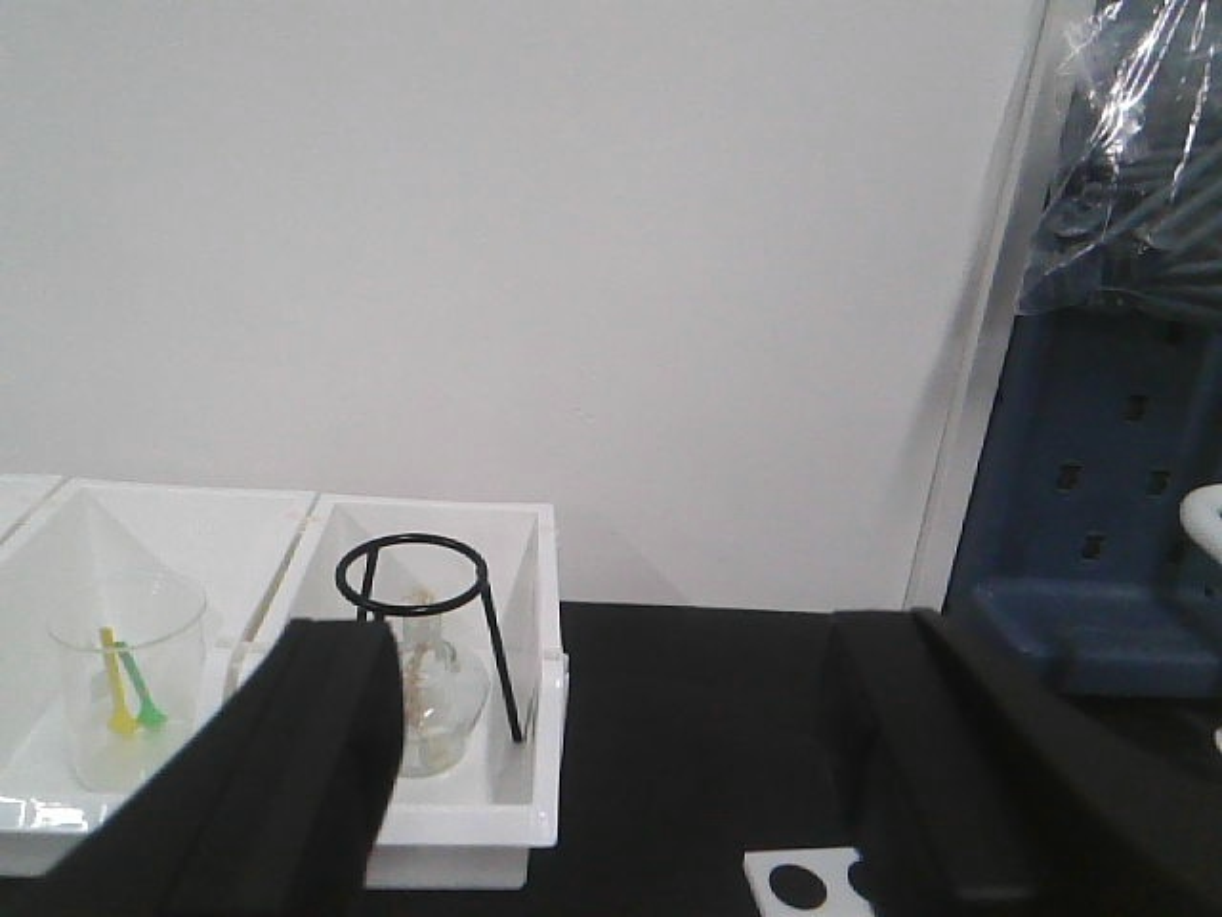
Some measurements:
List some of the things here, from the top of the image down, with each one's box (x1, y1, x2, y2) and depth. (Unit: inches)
clear plastic bag: [1020, 0, 1222, 329], 22.4 in
blue plastic bin: [945, 309, 1222, 697], 28.8 in
white plastic bin: [0, 481, 313, 875], 25.0 in
white plastic bin: [242, 495, 567, 888], 17.6 in
clear plastic cup: [48, 569, 206, 791], 21.1 in
clear glass flask: [399, 615, 489, 778], 21.5 in
yellow green plastic stick: [99, 627, 139, 737], 21.0 in

